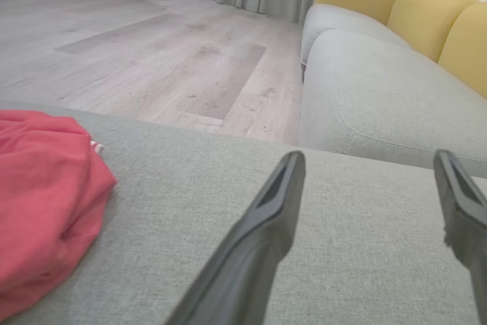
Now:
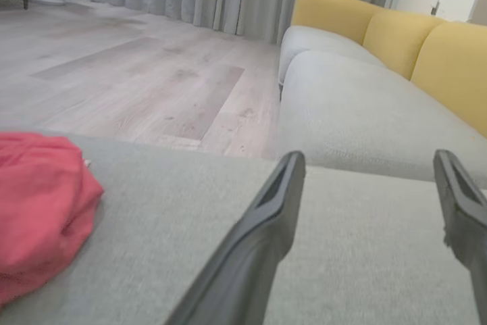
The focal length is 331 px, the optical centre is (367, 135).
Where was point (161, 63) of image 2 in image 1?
[184, 39]
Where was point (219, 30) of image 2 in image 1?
[242, 7]
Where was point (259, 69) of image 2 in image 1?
[282, 48]
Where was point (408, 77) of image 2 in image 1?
[436, 59]
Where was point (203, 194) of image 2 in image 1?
[228, 187]
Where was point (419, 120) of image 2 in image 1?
[453, 106]
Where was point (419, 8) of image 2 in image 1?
out of view
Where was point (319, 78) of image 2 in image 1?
[345, 58]
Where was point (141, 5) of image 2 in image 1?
out of view
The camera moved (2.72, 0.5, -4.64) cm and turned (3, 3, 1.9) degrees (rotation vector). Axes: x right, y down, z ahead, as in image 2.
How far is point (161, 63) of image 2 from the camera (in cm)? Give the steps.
Same point in image 1: (184, 39)
Lens distortion: small
Corrected for the turn = (184, 39) rotated by (-3, -3, -1.9) degrees = (160, 61)
Parallax in y = 61 − 63 = -2 px, too small to triangulate
Depth ≈ 183.7 cm
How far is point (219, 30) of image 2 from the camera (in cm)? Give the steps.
Same point in image 1: (242, 7)
Lens distortion: small
Corrected for the turn = (242, 7) rotated by (-3, -3, -1.9) degrees = (220, 29)
Parallax in x = 220 − 219 = 1 px, too small to triangulate
Depth ≈ 328.2 cm
